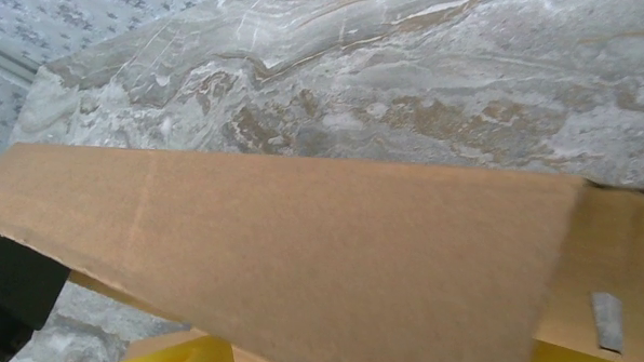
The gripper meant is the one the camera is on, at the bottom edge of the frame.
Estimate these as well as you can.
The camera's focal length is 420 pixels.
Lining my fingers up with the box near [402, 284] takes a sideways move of 0.8 centimetres right.
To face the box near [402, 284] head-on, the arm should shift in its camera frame up.
